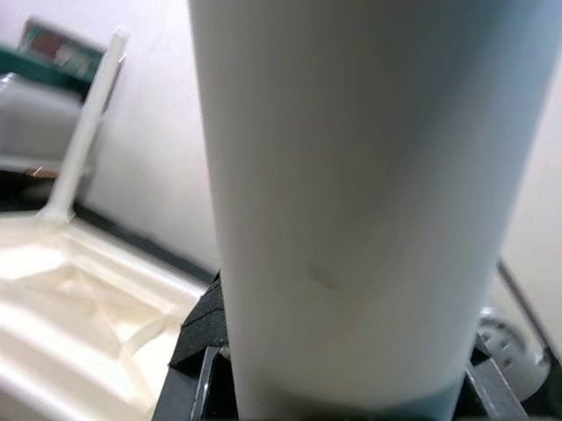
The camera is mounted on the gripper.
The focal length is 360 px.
From this vantage point, how far off is the spot at x=403, y=88? Answer: 40 mm
How far does the tube at x=342, y=202 lie from the point of view of this shot? Answer: 45 mm
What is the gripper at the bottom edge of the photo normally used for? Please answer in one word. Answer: Grasping
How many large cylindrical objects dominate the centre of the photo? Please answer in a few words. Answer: Only one
Say the depth of the spot at x=35, y=232. Answer: 572 mm
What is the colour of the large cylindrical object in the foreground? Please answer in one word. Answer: White
Which object has the greater depth, the spot at x=118, y=254 or the spot at x=378, y=362? Answer: The spot at x=118, y=254
